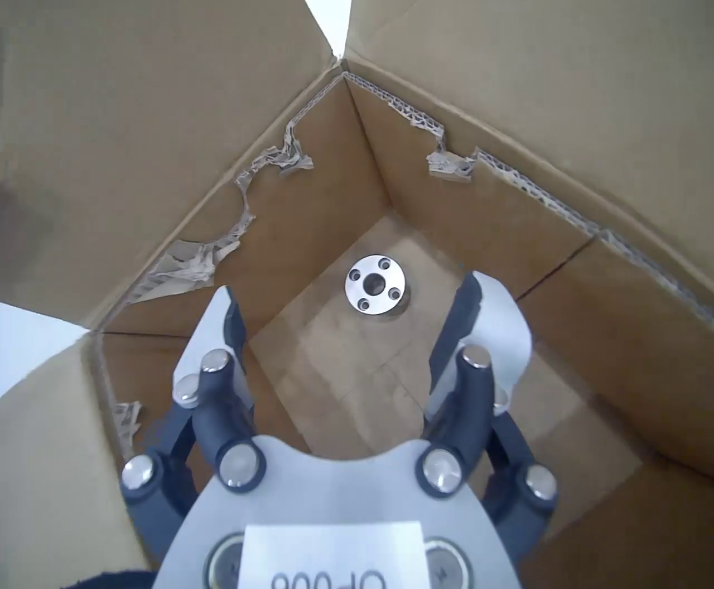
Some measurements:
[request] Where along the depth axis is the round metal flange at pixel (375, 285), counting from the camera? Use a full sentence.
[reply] Judging by eye, the round metal flange at pixel (375, 285) is 251 millimeters from the camera.
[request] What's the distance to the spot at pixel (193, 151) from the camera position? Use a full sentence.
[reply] The spot at pixel (193, 151) sits 145 millimeters from the camera.
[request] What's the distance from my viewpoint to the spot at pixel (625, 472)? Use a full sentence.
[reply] The distance from the camera to the spot at pixel (625, 472) comes out to 168 millimeters.
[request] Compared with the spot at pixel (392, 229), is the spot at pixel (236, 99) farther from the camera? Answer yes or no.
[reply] no
